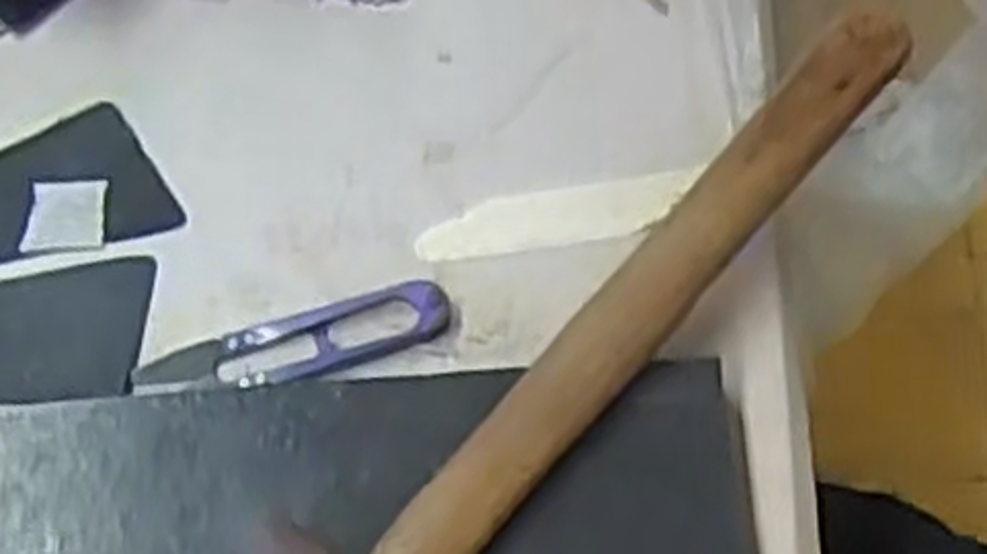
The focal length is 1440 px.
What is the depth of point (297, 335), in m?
0.439
